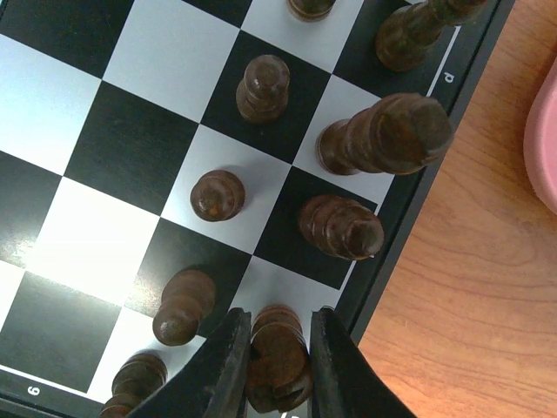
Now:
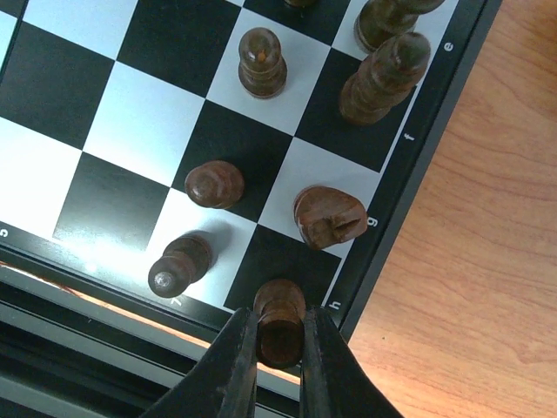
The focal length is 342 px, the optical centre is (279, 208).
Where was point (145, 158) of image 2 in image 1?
[95, 277]
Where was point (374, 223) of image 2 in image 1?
hidden
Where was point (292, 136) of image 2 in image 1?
[251, 254]
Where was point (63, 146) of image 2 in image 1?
[3, 265]
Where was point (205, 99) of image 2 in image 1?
[160, 217]
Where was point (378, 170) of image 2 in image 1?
[338, 287]
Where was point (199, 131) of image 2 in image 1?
[153, 250]
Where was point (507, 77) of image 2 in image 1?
[466, 181]
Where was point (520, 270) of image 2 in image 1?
[477, 365]
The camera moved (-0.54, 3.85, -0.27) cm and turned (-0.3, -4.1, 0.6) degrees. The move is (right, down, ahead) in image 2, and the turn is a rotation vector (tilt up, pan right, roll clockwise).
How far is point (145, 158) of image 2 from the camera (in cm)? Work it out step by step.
In image 1: (95, 277)
Lens distortion: small
With the camera's turn undone = (95, 277) rotated by (0.3, 4.1, -0.6) degrees = (126, 275)
Disparity in y = 275 - 158 = 117 px
Pixels from centre = 275 - 208 = 67 px
Depth = (focal length × move down - pixels from centre × move ahead) / disparity = (342 × 3.85 - 67 × (-0.27)) / 117 = (1316.7 - (-18.09)) / 117 = 1334.79 / 117 = 11.4 cm
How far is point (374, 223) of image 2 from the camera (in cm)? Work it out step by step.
In image 1: hidden, so can't triangulate
Depth by eye ≈ 11.7 cm
